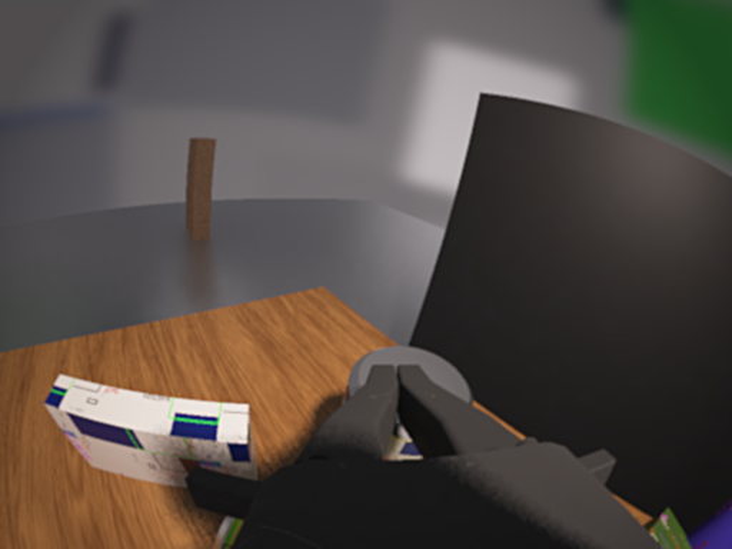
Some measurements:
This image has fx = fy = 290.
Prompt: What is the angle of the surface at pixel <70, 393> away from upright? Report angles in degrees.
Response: About 90°.

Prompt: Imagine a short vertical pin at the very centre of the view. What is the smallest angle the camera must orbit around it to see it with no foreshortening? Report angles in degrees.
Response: About 24°.

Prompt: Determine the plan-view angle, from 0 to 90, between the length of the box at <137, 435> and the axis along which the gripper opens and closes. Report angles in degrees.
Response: About 15°.

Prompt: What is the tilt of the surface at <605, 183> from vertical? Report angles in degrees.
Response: About 0°.

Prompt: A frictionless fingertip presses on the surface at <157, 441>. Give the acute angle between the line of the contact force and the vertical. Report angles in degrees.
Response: About 90°.

